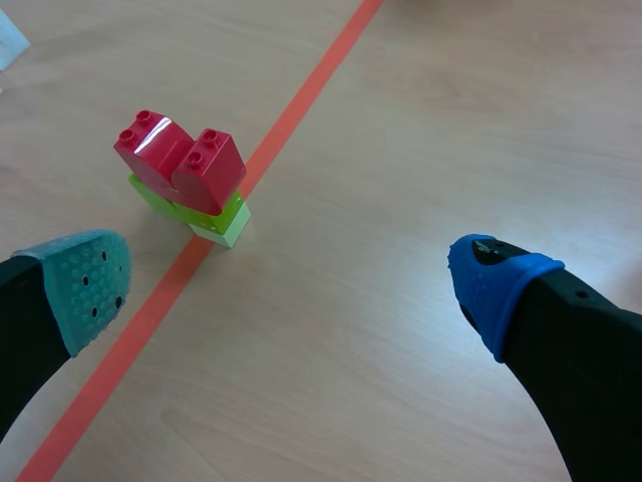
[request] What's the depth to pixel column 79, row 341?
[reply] Depth: 9.4 centimeters.
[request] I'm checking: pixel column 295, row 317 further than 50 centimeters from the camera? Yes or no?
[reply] no
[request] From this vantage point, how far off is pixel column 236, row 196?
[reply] Somewhere near 28.2 centimeters.
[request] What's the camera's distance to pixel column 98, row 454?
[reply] Close to 24.7 centimeters.
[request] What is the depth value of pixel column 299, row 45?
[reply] Estimated at 41.3 centimeters.
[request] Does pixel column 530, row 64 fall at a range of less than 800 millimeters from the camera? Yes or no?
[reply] yes
